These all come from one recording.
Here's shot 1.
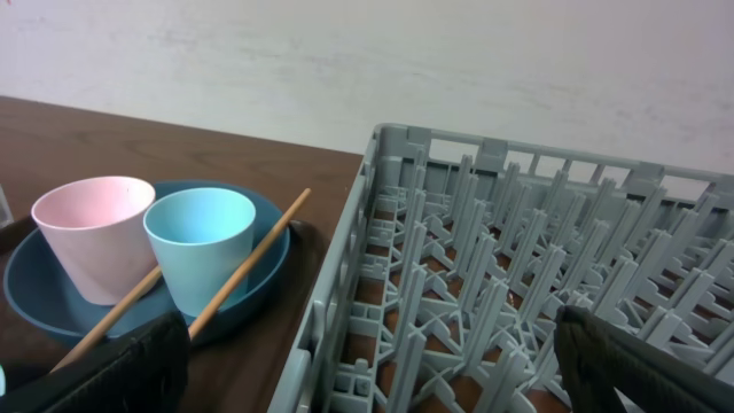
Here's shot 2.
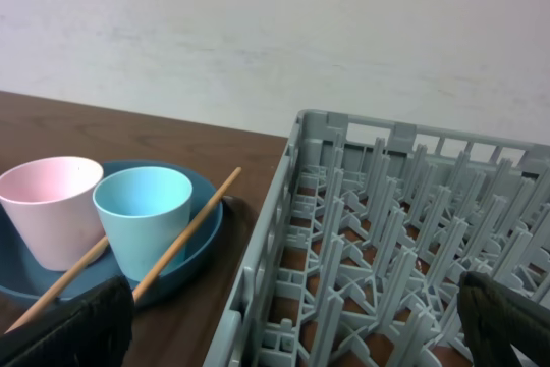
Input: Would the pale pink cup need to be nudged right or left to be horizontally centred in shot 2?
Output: Right
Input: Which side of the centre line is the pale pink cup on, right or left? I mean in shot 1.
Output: Left
